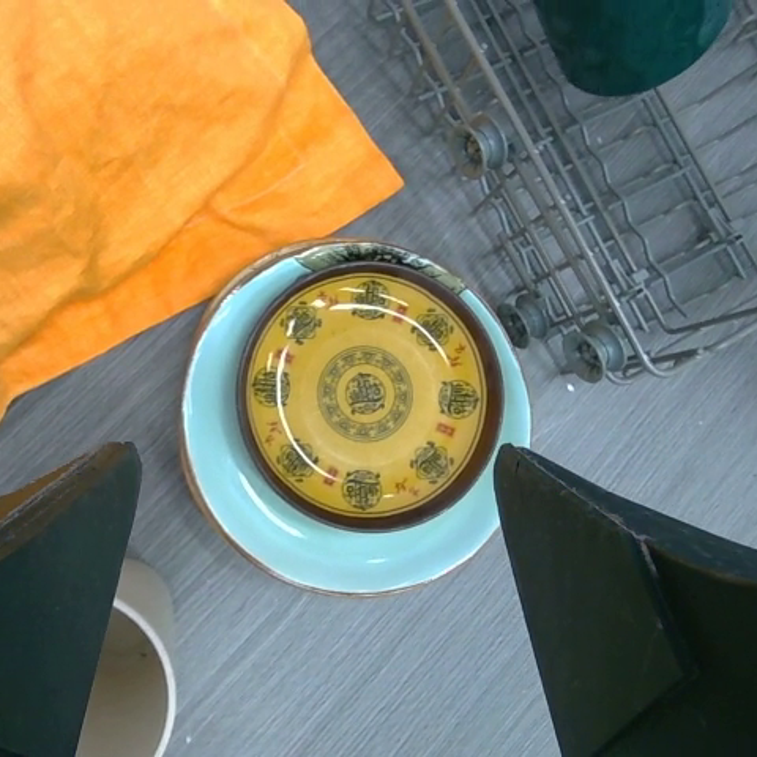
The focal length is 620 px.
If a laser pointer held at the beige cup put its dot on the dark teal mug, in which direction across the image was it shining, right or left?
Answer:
right
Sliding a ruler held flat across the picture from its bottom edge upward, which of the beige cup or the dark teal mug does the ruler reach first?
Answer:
the beige cup
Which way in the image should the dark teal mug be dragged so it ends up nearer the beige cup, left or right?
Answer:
left
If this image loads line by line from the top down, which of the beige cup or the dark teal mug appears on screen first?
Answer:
the dark teal mug
